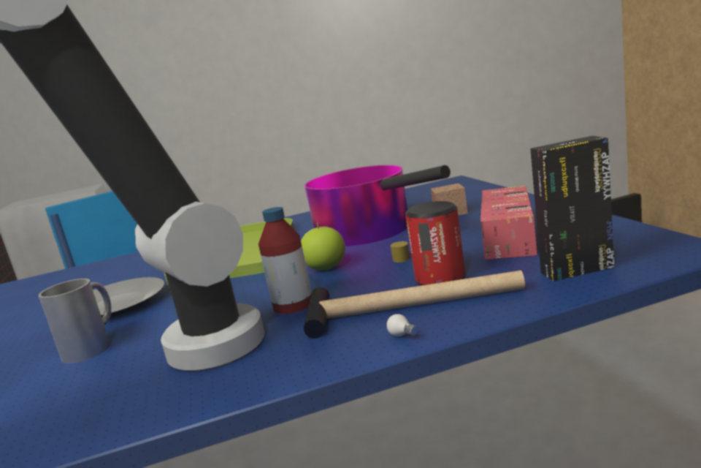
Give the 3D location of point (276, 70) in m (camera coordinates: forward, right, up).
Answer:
(3.482, -0.466, 1.025)

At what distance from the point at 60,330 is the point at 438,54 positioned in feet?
9.738

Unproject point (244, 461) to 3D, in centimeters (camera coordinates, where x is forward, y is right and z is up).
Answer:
(178.6, -34.0, -73.1)

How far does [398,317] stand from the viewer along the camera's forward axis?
2.171 feet

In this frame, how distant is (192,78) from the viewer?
3581 millimetres

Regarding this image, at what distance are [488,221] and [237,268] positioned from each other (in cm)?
44.7

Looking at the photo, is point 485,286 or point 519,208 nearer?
point 485,286

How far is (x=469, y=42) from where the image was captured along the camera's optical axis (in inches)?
128.23

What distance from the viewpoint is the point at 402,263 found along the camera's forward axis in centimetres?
91.3

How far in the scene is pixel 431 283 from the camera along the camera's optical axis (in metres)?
0.790

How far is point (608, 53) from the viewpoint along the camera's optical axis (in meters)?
3.160

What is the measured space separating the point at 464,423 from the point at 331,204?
1067 mm

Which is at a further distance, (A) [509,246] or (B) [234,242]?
(A) [509,246]

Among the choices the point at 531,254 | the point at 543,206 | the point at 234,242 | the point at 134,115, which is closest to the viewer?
the point at 134,115

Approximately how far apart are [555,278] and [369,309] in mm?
252

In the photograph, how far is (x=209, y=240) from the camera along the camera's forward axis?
652 mm

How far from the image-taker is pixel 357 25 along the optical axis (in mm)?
3326
